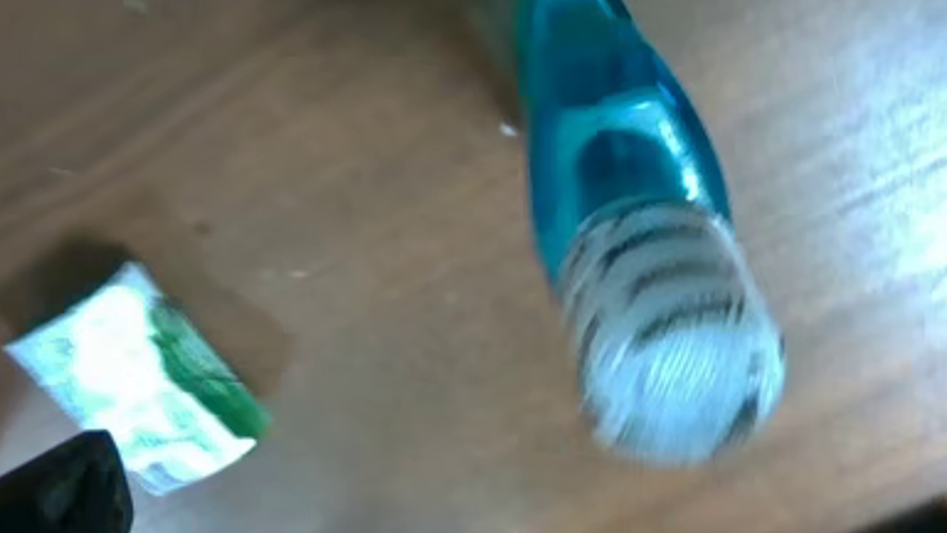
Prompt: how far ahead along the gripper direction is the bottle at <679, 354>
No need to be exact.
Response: about 1 in

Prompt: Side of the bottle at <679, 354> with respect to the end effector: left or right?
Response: right

